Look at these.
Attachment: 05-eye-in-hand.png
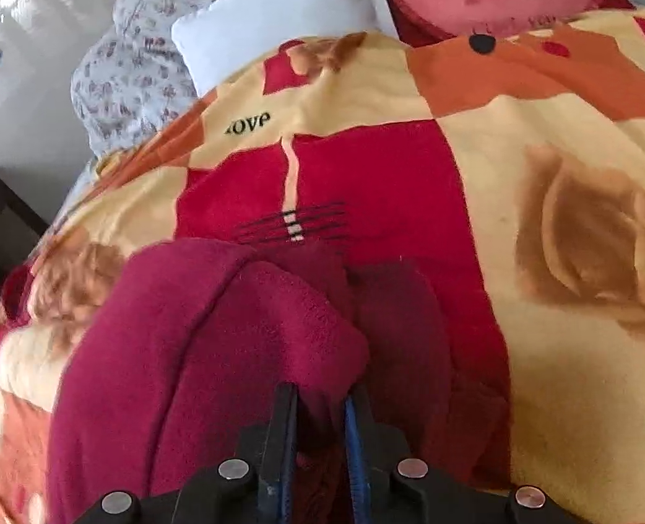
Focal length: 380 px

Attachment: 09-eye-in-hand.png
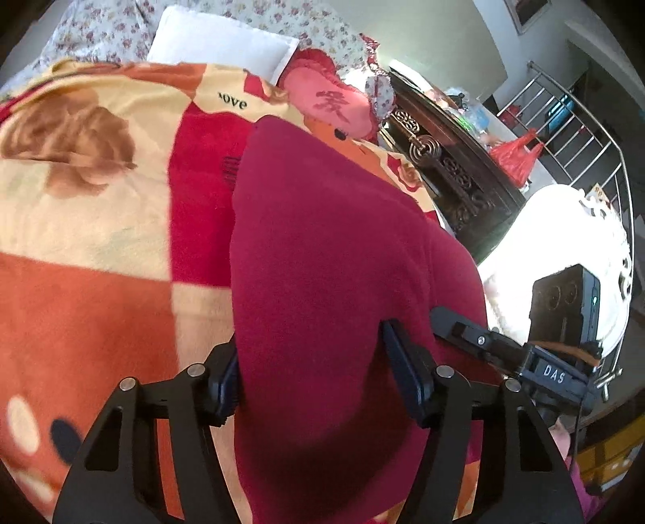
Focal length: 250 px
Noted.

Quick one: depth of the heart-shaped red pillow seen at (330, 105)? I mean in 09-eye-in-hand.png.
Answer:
65.0 centimeters.
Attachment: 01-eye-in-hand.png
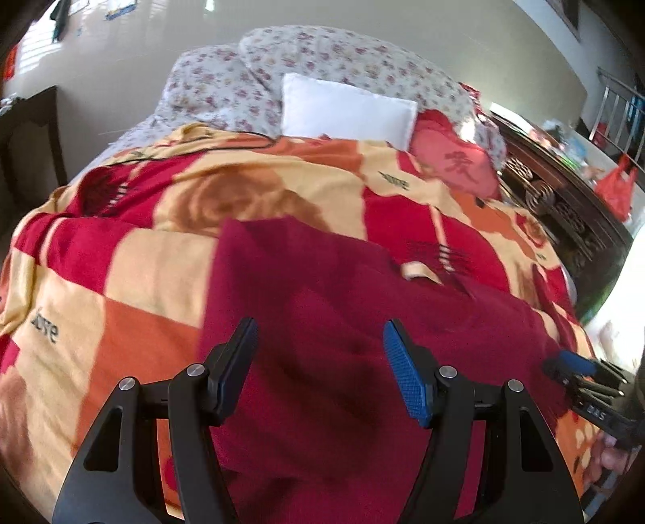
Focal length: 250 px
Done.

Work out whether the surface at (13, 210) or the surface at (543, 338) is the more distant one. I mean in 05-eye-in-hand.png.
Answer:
The surface at (13, 210).
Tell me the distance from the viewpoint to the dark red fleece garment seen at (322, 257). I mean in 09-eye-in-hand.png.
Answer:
12.3 centimeters.
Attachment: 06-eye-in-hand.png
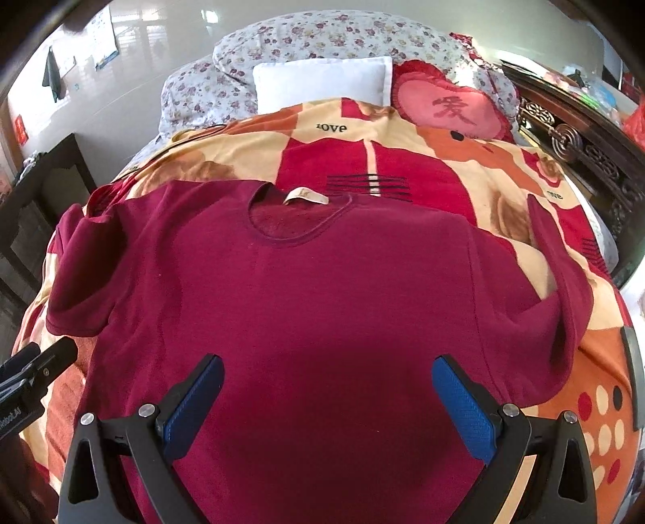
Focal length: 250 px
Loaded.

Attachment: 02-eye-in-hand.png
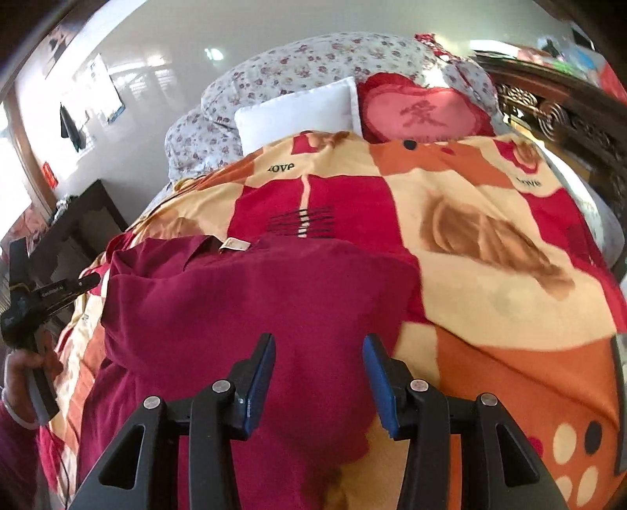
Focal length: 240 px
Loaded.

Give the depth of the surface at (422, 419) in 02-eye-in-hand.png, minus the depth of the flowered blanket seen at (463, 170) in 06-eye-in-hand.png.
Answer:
-25.2 centimeters.
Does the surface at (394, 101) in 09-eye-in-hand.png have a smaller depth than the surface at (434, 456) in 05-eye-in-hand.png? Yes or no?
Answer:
No.
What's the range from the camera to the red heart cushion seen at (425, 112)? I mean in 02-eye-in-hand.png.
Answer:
51.5 centimeters.
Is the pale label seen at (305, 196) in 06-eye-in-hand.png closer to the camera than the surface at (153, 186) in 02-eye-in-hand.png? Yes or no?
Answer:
Yes.
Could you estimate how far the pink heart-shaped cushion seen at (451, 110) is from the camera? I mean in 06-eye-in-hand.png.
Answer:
51.0 centimeters.
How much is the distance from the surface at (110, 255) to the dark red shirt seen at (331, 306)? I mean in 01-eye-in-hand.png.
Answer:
18.8 centimeters.
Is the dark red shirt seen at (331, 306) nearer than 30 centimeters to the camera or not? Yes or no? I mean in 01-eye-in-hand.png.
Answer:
Yes.
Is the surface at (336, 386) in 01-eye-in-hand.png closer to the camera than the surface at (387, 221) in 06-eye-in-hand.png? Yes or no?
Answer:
Yes.
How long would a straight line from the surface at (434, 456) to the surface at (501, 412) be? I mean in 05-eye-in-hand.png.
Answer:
3.7 centimeters.
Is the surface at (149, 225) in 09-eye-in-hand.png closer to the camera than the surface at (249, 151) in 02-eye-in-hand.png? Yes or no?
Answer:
Yes.
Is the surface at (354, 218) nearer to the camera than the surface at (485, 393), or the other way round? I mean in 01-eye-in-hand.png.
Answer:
The surface at (485, 393).
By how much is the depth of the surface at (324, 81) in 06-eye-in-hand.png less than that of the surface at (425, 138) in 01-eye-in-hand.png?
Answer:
17.2 centimeters.
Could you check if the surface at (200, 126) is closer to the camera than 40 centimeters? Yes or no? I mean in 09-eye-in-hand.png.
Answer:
Yes.
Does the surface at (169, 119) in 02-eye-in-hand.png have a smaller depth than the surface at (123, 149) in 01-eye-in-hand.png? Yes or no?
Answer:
No.
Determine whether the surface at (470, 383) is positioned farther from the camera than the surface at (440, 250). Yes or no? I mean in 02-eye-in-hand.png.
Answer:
No.
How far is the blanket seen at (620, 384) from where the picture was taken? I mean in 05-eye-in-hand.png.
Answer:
11.6 centimeters.
